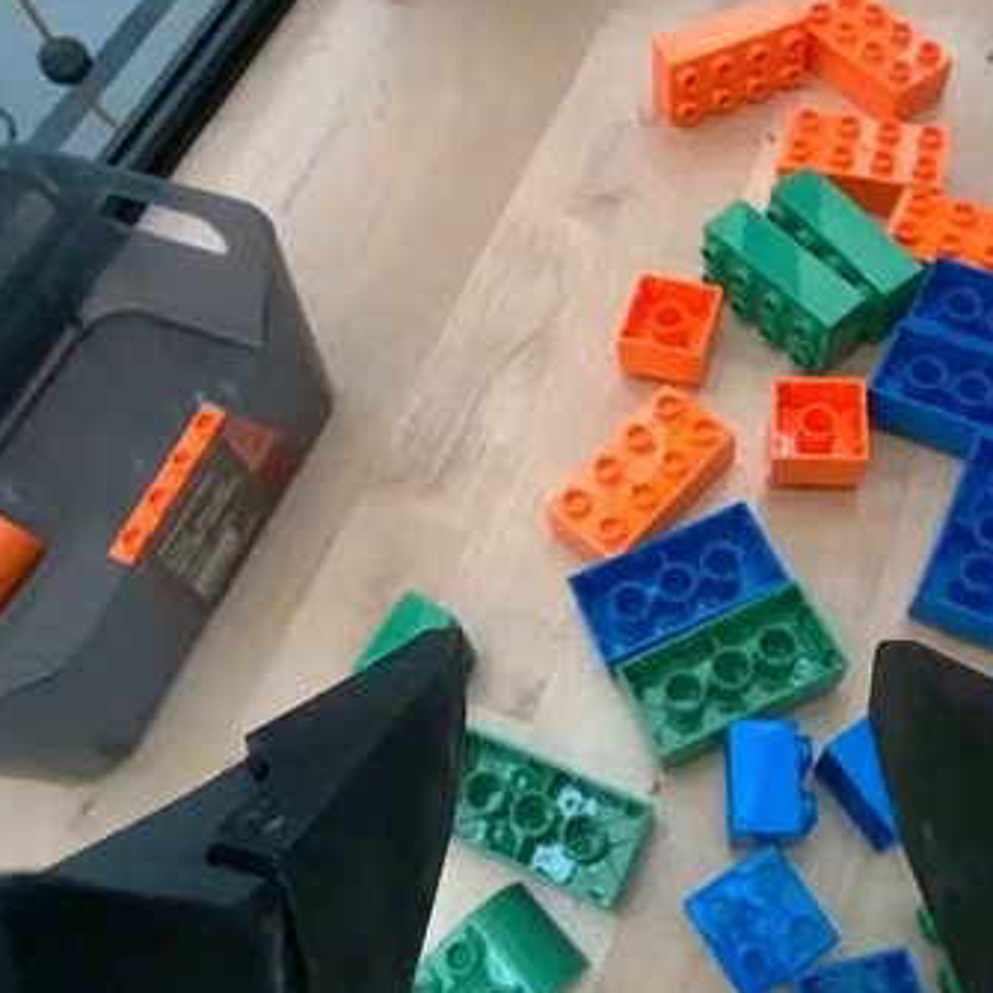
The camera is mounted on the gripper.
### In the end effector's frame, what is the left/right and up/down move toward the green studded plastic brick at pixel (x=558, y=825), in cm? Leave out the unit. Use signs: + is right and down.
-2.0, 13.0

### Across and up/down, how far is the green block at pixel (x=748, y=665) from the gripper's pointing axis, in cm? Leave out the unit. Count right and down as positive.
3.9, 8.6

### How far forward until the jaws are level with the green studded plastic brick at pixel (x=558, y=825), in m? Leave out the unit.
0.148

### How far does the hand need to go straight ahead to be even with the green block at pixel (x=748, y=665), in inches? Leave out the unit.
6.7

